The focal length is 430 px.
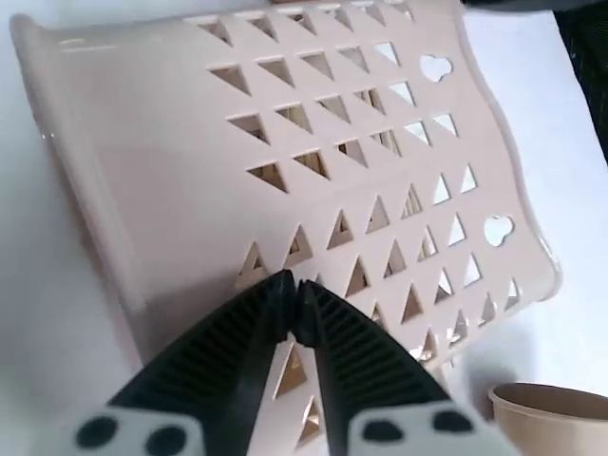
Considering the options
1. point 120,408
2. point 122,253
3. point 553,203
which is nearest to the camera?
point 120,408

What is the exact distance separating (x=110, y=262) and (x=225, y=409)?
0.07 m

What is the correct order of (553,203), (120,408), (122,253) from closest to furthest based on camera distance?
1. (120,408)
2. (122,253)
3. (553,203)

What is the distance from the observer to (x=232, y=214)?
0.476 feet

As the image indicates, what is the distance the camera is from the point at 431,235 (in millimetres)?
188

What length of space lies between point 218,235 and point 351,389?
0.244 ft

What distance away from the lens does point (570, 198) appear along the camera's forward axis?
281mm

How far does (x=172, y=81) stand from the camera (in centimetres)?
14.7

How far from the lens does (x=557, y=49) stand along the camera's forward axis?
0.29 metres

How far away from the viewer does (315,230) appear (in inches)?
6.20

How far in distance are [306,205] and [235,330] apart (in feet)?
0.21

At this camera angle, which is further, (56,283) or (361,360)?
(56,283)

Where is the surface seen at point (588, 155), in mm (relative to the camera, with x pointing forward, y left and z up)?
(297, -190, 50)

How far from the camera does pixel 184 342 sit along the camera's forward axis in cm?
10.1

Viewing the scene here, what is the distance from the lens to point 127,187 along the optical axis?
0.13m

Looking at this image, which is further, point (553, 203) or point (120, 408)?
point (553, 203)

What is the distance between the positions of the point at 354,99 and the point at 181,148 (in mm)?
81

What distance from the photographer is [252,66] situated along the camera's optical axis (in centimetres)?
16.4

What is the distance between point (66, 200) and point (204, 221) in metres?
0.05

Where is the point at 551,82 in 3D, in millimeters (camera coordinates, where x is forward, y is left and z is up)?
(284, -157, 97)

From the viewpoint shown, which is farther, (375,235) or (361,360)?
(375,235)

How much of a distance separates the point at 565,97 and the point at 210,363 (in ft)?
0.98

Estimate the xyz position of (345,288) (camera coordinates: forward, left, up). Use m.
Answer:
(0.157, -0.012, -0.022)
